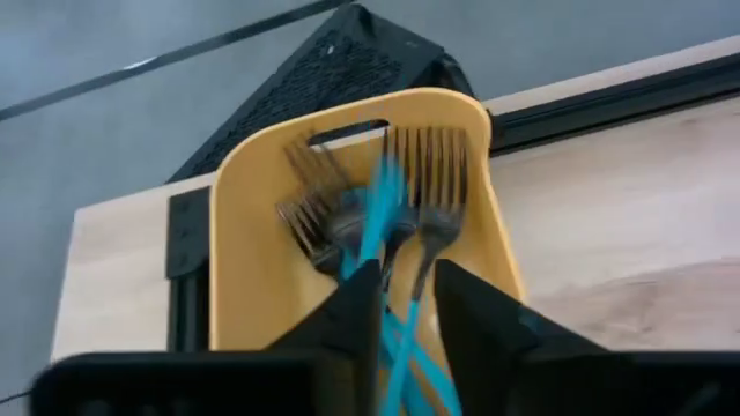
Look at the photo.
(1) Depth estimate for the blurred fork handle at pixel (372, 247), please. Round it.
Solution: 22 centimeters
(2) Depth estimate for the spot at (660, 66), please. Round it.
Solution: 24 centimeters
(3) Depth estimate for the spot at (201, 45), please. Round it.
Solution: 153 centimeters
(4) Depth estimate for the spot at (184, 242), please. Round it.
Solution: 26 centimeters
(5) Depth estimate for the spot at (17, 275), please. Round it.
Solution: 127 centimeters
